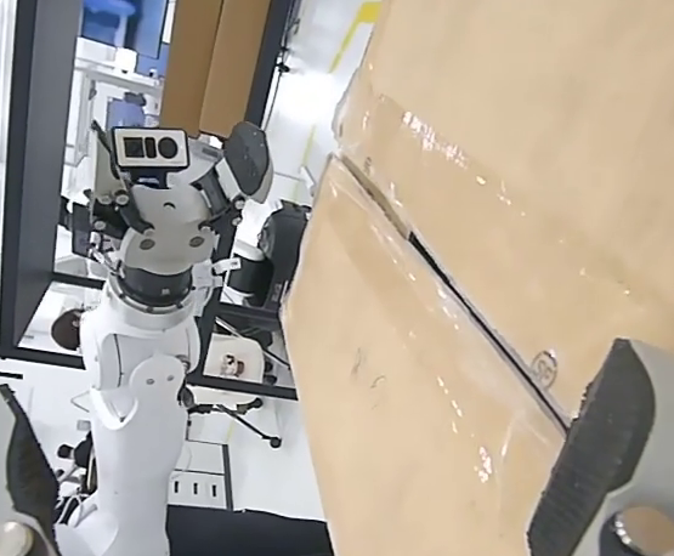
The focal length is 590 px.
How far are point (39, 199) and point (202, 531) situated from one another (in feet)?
1.917

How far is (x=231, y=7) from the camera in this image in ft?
2.700

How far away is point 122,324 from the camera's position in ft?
1.642

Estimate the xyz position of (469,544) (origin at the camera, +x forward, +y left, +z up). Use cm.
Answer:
(13.9, -3.2, -6.8)

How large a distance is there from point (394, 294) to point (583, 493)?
0.415 feet

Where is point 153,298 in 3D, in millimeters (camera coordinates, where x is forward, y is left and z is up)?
(480, 151, -26)

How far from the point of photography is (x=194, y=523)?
876 millimetres

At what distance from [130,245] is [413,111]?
0.957 ft

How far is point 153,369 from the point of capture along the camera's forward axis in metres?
0.521

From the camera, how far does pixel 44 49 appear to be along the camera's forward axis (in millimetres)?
837

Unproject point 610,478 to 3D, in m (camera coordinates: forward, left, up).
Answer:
(0.076, -0.037, -0.028)

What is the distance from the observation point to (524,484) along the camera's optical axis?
0.425ft

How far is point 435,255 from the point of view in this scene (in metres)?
0.182

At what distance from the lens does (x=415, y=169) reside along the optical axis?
0.204m

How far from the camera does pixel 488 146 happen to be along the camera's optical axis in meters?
0.165
